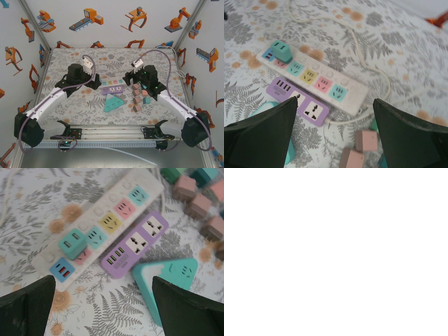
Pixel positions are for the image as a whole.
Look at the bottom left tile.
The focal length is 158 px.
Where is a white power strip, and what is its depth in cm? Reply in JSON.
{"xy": [111, 200], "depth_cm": 30.9}
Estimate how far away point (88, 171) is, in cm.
34.4
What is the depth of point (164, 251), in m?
0.344
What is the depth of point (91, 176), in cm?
34.3
